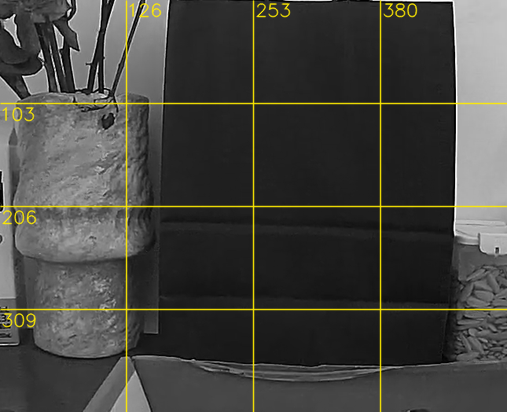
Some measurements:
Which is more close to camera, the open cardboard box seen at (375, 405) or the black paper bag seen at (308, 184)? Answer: open cardboard box
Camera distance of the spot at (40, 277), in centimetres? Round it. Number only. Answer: 53
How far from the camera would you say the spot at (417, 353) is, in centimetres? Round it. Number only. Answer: 50
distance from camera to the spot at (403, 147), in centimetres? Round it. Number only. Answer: 49
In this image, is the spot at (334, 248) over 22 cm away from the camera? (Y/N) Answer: Y.
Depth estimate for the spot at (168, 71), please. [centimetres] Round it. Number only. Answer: 50
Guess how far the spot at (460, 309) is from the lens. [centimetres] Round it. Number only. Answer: 51
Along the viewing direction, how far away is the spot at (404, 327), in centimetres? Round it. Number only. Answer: 50
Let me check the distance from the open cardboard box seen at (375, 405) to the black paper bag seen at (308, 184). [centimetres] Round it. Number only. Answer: 23
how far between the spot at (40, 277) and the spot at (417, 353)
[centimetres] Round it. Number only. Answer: 35
